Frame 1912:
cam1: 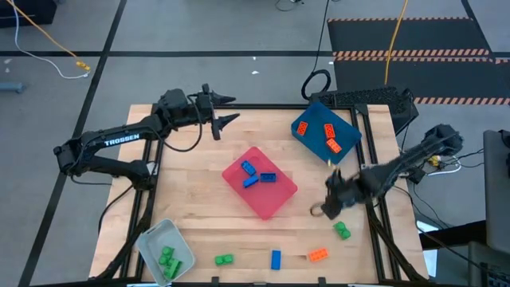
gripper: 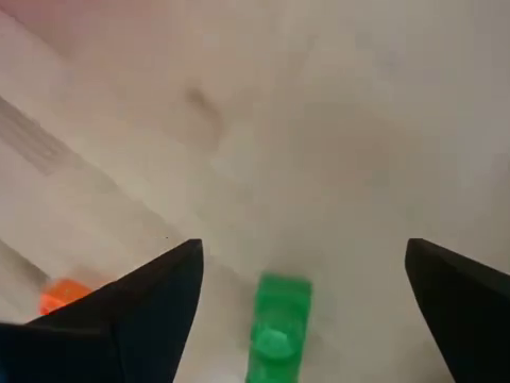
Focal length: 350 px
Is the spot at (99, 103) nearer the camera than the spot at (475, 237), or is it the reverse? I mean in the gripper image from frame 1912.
The spot at (475, 237)
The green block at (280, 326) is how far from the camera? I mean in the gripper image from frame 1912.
18.1 cm
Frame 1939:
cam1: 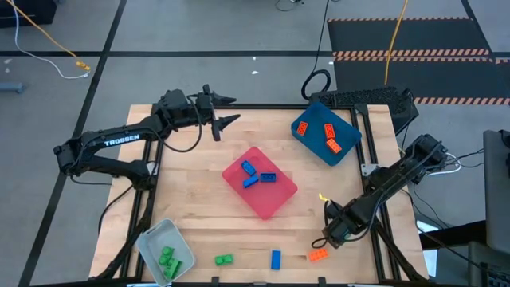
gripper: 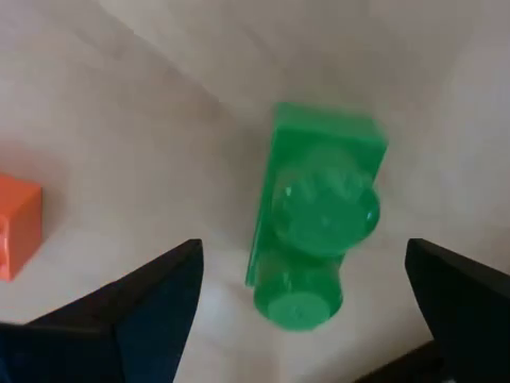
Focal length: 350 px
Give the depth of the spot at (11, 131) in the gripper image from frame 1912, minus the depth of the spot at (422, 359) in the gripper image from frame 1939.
6.2 cm
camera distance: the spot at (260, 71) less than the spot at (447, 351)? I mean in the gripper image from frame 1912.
No
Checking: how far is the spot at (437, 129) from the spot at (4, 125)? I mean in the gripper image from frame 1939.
14.4 cm
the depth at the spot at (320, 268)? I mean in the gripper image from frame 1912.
19.8 cm
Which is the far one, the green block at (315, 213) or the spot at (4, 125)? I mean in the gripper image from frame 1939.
The spot at (4, 125)
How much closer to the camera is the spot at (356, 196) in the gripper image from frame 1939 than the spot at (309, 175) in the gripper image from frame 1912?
10.0 cm
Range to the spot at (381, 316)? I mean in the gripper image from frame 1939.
15.8 cm
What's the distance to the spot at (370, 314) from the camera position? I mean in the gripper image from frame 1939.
15.8 cm
